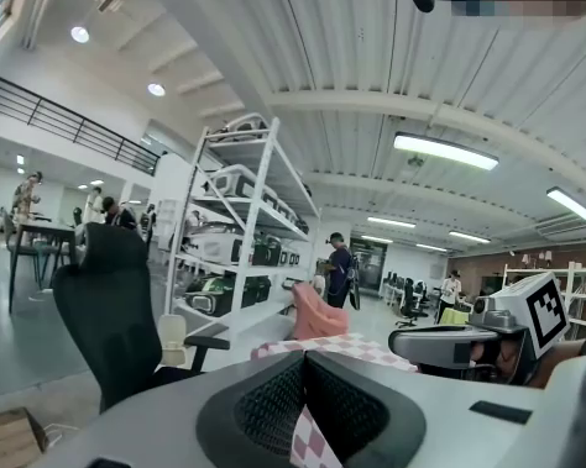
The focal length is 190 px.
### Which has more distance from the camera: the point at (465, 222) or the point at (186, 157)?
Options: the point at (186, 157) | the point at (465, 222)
the point at (186, 157)

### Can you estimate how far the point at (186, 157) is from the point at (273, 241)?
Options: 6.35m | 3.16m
6.35m

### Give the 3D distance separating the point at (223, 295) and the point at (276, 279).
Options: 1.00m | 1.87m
1.87m

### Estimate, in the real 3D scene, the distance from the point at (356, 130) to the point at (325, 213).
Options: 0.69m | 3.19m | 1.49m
3.19m

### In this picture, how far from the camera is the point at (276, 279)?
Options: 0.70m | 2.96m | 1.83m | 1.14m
2.96m

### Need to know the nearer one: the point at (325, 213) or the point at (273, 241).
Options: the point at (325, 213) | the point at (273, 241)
the point at (273, 241)

